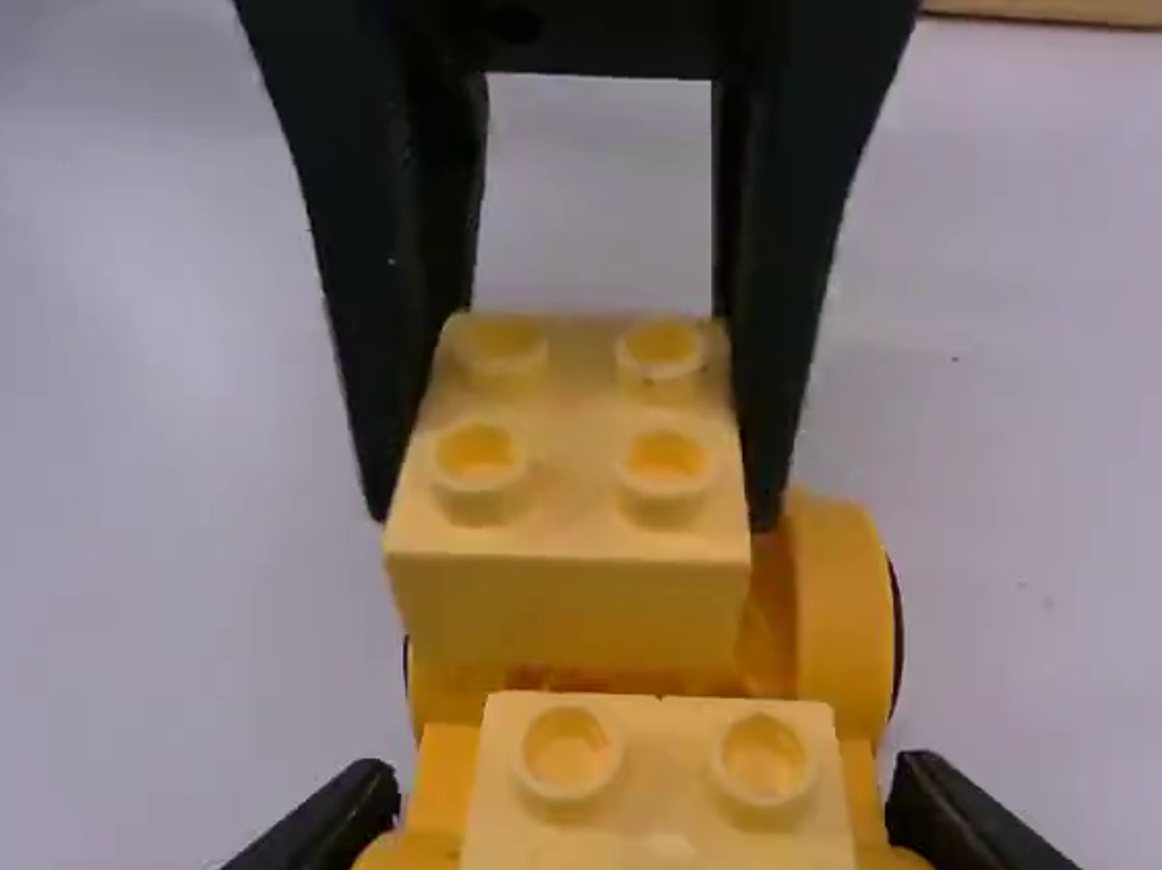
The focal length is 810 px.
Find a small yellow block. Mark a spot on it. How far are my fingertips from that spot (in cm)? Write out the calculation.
Where the fingertips would meet: pixel (653, 802), depth ≈ 9.5 cm
Small yellow block: pixel (660, 842), depth ≈ 6.3 cm
Ahead = object depth - fingertip depth = 6.3 - 9.5 = -3.2 cm
Right of the fingertips ≈ 0.0 cm
Down from the fingertips ≈ -0.9 cm
Distance = √(ahead² + right² + down²) = √((-3.2)² + 0.0² + (-0.9)²) = 3.3 cm
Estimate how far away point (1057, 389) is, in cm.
17.3
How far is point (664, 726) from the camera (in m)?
0.070
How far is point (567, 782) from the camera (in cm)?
6.8
